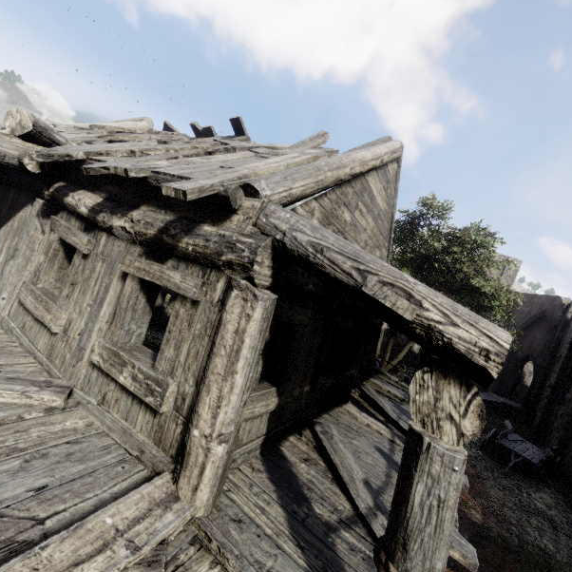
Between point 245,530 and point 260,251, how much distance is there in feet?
8.89

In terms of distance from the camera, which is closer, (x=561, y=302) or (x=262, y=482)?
(x=262, y=482)

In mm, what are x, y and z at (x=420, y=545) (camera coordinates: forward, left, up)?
(2131, -928, -1794)

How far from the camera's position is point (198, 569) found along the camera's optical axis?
259 centimetres

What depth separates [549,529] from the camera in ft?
30.5

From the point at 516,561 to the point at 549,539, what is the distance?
2538 millimetres

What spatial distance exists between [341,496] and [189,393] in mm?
2608

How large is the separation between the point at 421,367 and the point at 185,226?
2857 mm

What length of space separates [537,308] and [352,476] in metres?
29.6

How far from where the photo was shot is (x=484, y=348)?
2.19m

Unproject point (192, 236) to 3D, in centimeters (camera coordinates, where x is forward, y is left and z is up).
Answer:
(342, 106, 57)

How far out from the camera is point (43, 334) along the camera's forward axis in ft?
15.0

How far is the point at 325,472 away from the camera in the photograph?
4.48 meters

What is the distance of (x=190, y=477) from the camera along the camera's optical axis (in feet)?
9.31

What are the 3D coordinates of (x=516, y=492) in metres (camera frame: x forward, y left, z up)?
(11.00, -8.17, -7.32)

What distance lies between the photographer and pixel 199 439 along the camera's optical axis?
2870mm

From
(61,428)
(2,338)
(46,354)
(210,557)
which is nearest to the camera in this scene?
(210,557)

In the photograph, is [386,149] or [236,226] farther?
[386,149]

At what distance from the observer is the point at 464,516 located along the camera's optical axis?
851 cm

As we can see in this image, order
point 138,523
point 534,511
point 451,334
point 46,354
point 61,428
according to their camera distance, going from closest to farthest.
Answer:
point 451,334
point 138,523
point 61,428
point 46,354
point 534,511

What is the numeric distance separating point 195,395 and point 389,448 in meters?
4.67

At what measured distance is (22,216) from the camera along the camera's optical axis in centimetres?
555
